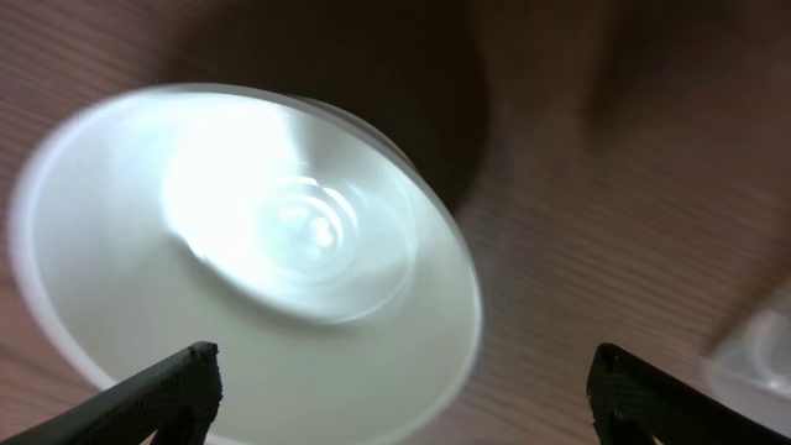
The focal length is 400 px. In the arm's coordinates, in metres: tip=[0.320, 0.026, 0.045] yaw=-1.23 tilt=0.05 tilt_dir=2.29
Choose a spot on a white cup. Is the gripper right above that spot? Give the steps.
White cup: pixel (229, 220)
Spot straight below the gripper: (401, 270)
Gap right in the image ≈ -0.057 m
Gap up in the image ≈ 0.013 m
Image right, in the arm's axes = (cos(yaw), sin(yaw)) = (cos(-1.23), sin(-1.23)) = (0.334, -0.942)
Image up, in the arm's axes = (-sin(yaw), cos(yaw)) = (0.942, 0.334)
Move = gap right × image right + gap up × image up = -0.057 × (0.334, -0.942) + 0.013 × (0.942, 0.334) = (-0.007, 0.058) m
Target = tip + move = (0.320, 0.026) + (-0.007, 0.058) = (0.313, 0.084) m
Length of the move = √((-0.007)² + 0.058²) = 0.058 m
Lined up (within 0.02 m)? 0.058 ≥ 0.02, so no
